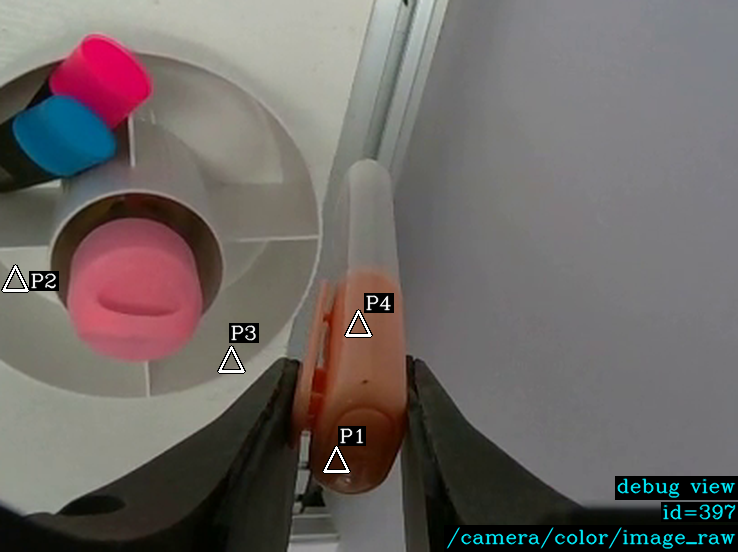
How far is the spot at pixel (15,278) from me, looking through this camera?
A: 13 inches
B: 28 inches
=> A: 13 inches
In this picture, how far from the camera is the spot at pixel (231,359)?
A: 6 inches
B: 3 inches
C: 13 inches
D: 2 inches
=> C: 13 inches
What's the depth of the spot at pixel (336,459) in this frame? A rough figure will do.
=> 5 inches
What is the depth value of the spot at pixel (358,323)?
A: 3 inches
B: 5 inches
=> B: 5 inches
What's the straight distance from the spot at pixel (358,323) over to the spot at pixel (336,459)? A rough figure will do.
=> 1 inch
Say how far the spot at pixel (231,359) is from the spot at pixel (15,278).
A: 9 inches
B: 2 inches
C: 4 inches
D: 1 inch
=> C: 4 inches
